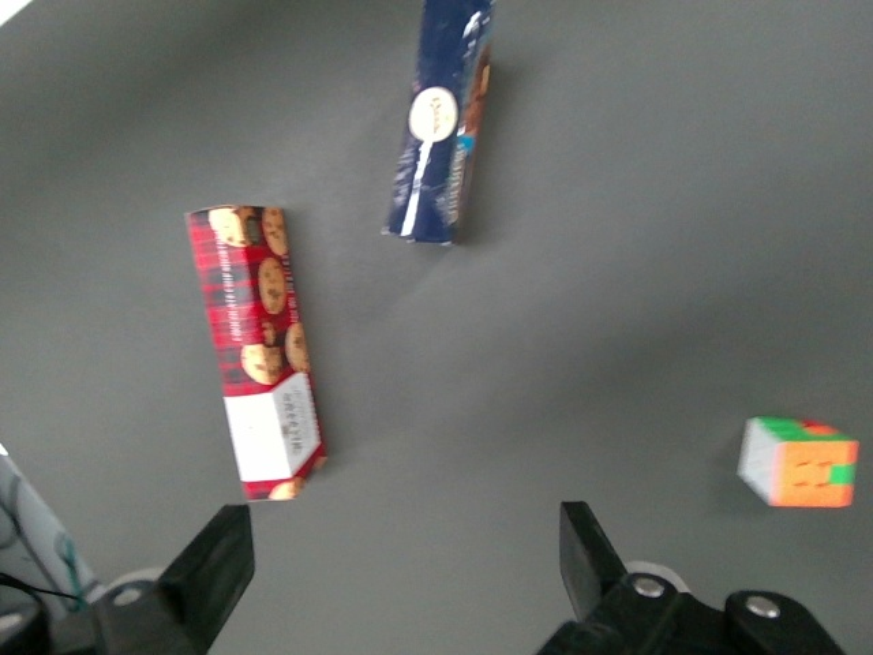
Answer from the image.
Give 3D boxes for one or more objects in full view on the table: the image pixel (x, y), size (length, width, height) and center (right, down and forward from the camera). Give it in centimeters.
1. Rubik's cube: [787, 461]; [5.9, 5.6, 8.6]; [28.3, 10.0, 42.9] cm
2. red cookie box: [242, 254]; [23.6, 5.2, 7.8]; [-14.7, 1.9, 45.5] cm

